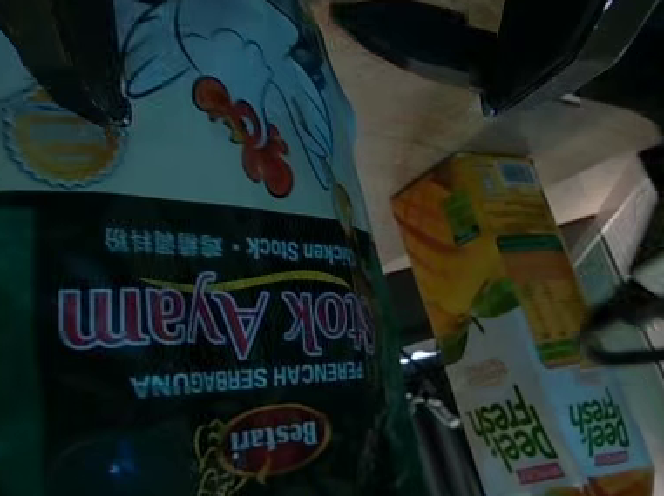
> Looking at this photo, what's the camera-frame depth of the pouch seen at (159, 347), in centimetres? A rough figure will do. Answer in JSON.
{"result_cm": 13}
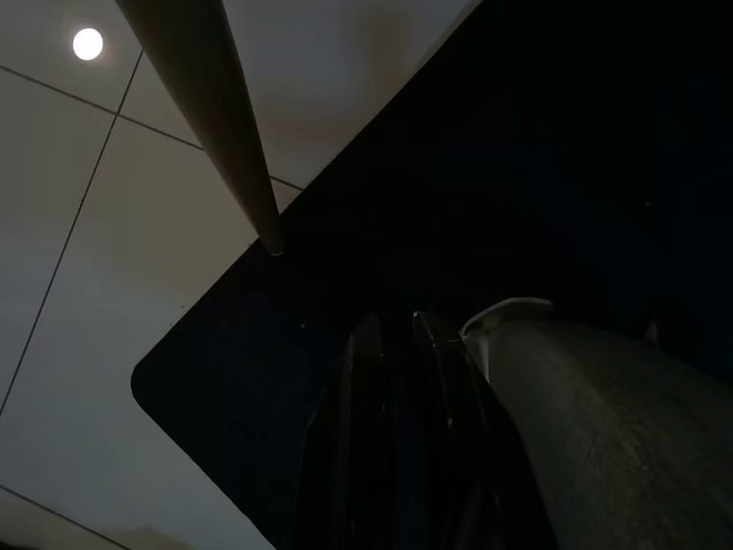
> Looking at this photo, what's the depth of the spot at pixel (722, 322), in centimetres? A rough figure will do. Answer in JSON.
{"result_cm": 58}
